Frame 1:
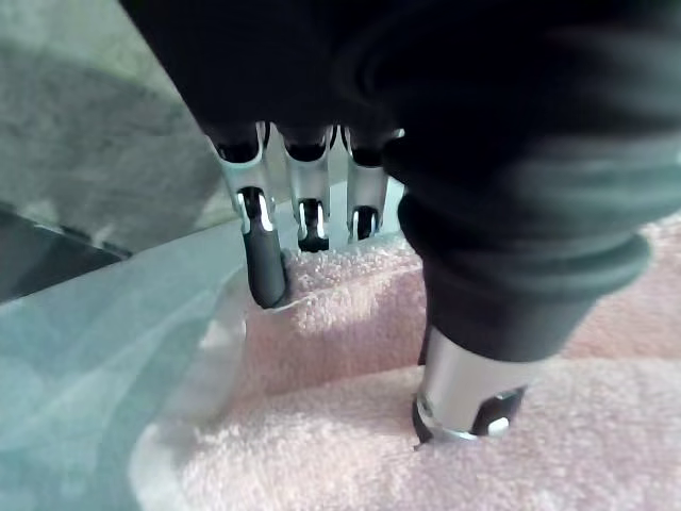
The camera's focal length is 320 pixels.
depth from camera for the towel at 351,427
10.2cm
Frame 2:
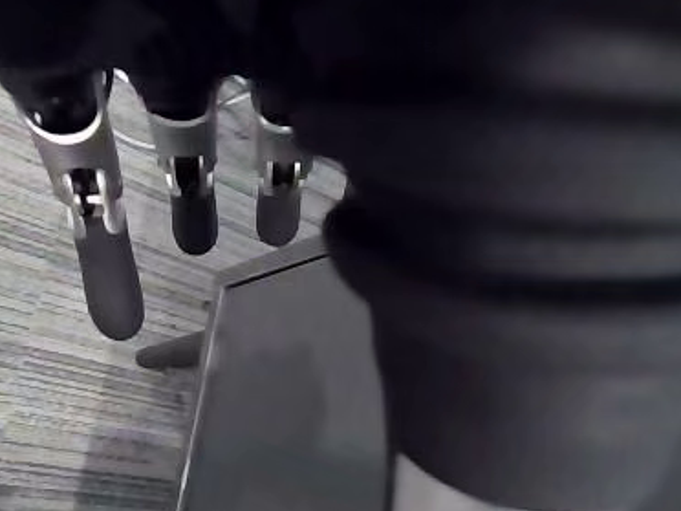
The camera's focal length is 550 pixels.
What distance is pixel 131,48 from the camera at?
9.6cm
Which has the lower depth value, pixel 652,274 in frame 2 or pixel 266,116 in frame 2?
pixel 652,274 in frame 2
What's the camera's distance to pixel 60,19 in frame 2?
8.6cm
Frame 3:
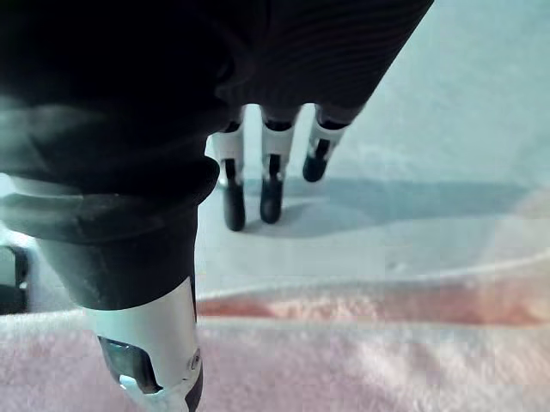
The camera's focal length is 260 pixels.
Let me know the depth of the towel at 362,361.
17.3cm
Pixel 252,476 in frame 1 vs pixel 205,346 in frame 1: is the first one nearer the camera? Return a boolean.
true
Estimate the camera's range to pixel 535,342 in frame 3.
17.0cm
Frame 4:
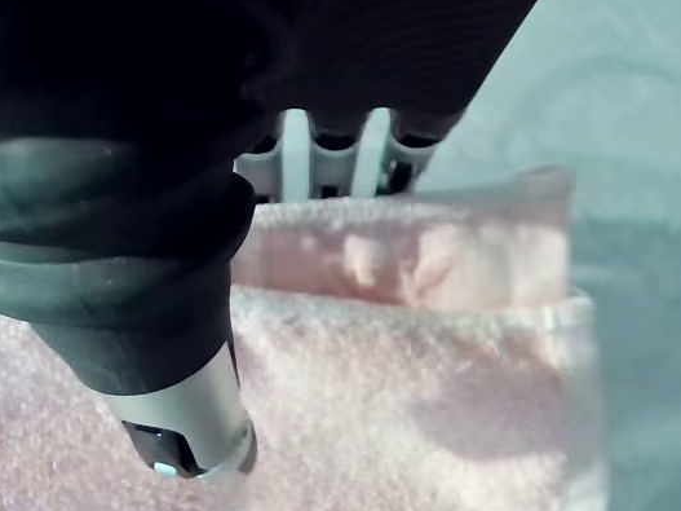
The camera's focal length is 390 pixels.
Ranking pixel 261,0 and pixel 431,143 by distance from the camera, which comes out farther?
pixel 431,143
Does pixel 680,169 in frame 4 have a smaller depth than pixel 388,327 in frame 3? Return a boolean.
false
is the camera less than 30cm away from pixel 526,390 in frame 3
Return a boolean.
true
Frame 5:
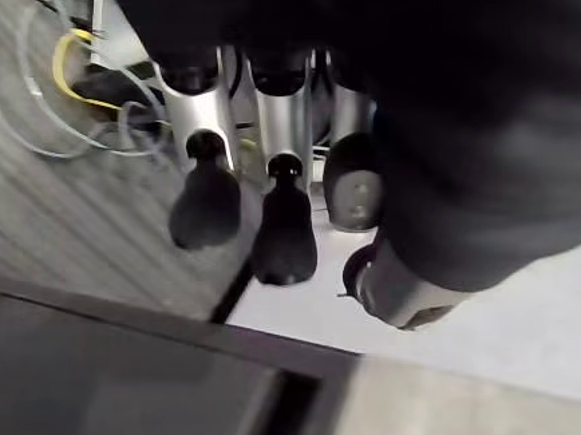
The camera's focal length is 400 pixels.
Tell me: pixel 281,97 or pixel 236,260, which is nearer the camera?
pixel 281,97
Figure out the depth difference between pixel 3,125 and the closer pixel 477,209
55.1cm
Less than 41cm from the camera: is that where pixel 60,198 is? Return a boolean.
false
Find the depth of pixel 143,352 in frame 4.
6.0cm
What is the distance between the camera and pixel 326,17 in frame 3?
5.3cm
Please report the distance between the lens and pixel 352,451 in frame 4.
14.6cm
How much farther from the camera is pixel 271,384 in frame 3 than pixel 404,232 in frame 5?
8.3cm
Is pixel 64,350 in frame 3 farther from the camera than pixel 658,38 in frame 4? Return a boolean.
false
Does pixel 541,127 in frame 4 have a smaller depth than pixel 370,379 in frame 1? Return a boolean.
false
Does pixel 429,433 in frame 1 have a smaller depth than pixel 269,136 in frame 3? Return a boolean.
true
